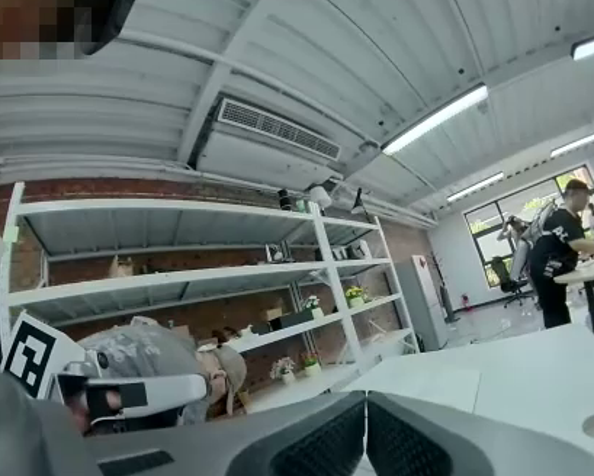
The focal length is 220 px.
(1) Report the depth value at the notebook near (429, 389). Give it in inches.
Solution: 16.2 inches
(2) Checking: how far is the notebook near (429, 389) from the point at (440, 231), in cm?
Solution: 551.0 centimetres
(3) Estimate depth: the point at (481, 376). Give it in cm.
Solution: 34.6 centimetres
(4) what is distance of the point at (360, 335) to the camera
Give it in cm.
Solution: 245.9 centimetres
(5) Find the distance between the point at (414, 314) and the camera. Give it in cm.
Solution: 274.5 centimetres
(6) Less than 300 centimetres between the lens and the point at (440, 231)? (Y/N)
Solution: N
